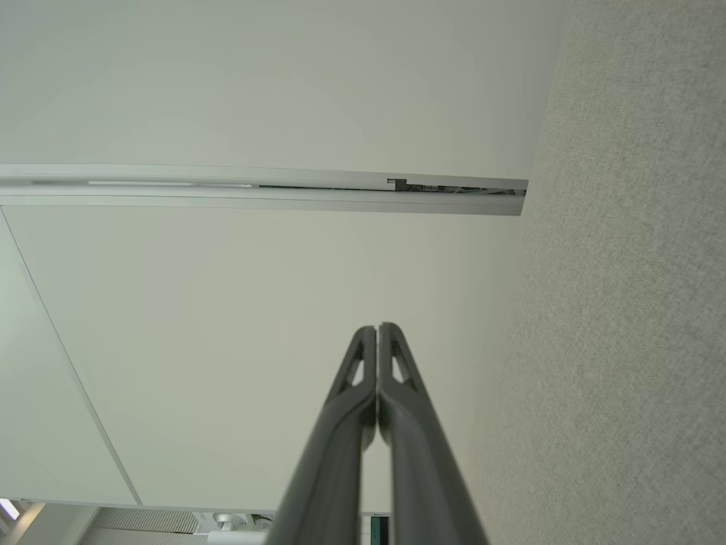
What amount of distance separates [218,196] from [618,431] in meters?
0.648

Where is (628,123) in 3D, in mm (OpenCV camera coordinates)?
(155, -88, 216)

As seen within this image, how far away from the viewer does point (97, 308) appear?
0.736 metres

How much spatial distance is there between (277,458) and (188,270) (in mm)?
518

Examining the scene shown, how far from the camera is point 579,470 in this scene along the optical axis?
0.224 metres

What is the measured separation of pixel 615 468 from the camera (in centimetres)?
19.1

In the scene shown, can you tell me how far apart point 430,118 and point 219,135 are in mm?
349

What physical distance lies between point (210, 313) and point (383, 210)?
394 millimetres

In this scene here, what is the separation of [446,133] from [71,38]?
597 mm

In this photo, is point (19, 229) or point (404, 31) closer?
point (404, 31)

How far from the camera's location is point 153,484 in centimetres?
93.9

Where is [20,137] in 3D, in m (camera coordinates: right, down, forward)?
(-0.576, -0.227, 0.643)

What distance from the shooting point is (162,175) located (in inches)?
26.05

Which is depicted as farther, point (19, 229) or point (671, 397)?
point (19, 229)

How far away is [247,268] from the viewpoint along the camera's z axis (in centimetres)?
71.4

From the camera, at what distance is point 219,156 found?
654 millimetres

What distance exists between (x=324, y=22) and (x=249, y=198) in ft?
0.965

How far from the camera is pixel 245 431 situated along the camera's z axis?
86.7 cm

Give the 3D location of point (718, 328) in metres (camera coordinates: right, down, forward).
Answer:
(0.145, 0.022, 0.142)

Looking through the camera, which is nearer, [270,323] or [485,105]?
[485,105]

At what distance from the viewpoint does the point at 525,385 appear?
321 millimetres

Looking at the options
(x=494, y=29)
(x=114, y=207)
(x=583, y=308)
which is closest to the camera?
(x=583, y=308)

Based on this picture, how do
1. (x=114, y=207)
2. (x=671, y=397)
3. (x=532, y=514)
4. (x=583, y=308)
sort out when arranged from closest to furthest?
(x=671, y=397), (x=583, y=308), (x=532, y=514), (x=114, y=207)
